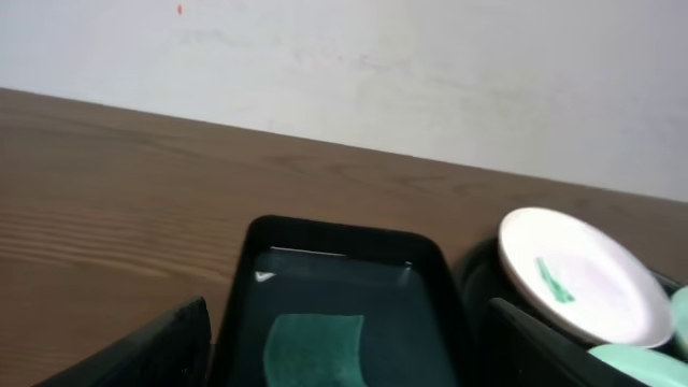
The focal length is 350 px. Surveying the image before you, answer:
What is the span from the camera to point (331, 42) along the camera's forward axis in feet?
1.760

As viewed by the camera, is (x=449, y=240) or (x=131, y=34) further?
(x=131, y=34)

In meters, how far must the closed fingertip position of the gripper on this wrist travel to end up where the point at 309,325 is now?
0.170

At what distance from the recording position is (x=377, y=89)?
1.892 feet

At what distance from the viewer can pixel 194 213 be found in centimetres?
38.2

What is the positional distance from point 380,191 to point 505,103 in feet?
0.951

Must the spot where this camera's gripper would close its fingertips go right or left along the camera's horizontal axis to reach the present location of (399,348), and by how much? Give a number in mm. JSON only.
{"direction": "right", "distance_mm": 44}

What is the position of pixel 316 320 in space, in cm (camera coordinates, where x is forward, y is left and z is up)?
(25.5, 2.2, -9.3)

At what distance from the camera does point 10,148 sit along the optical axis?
413 mm

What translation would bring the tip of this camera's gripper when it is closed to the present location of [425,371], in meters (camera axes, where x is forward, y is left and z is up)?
(0.175, -0.062, -0.104)

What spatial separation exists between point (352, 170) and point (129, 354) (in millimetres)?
488

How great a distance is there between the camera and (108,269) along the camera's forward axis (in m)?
0.296

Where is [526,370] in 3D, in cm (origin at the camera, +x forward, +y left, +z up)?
(7.5, -3.9, -3.8)

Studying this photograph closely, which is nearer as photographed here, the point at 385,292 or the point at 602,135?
the point at 385,292

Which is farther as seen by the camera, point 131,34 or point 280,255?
point 131,34

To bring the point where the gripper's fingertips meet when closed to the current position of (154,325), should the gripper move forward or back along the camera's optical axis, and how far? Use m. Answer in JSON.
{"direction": "back", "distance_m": 0.022}

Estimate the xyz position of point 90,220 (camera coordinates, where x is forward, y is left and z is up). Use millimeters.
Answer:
(341, 253, -27)

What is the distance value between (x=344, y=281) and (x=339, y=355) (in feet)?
0.323

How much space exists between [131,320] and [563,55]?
680mm

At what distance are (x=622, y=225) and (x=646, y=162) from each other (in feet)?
0.647

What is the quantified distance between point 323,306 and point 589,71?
1.947 feet

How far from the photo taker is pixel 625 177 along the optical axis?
2.266 feet

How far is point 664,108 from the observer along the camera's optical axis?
0.620 metres

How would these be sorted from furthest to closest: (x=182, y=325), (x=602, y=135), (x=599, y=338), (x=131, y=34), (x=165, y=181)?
(x=602, y=135) > (x=131, y=34) > (x=165, y=181) > (x=599, y=338) > (x=182, y=325)

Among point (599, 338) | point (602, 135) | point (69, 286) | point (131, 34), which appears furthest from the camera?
point (602, 135)

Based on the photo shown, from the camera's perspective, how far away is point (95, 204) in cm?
36.1

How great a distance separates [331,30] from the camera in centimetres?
52.8
